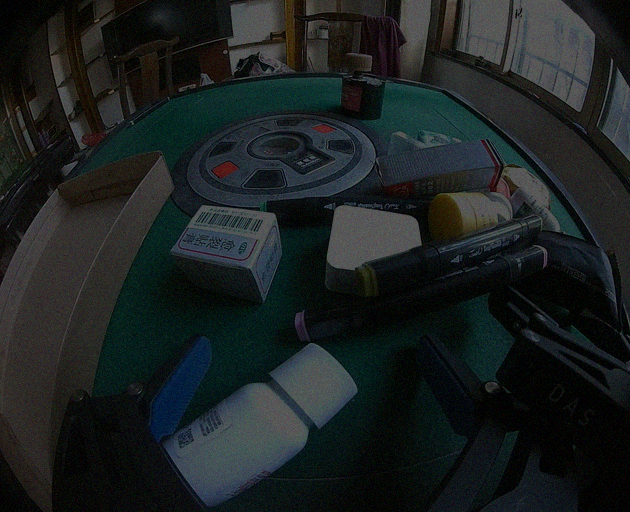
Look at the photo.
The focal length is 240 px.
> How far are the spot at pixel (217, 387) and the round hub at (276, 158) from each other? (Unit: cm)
19.1cm
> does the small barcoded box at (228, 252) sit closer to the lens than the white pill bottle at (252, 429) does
no
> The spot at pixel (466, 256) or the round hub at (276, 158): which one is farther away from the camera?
the round hub at (276, 158)
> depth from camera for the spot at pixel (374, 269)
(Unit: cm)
10.0cm
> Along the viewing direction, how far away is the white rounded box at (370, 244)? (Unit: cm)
11.9cm
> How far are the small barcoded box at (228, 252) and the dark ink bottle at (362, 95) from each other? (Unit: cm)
26.9cm
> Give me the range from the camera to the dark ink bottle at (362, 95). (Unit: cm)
24.4cm
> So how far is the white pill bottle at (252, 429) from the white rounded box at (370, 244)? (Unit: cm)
9.8cm
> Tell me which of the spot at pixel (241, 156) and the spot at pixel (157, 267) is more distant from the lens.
the spot at pixel (241, 156)
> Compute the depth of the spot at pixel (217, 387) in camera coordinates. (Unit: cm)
10.0cm
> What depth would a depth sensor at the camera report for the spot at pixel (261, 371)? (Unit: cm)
10.5cm
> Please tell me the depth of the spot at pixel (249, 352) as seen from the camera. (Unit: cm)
11.1cm
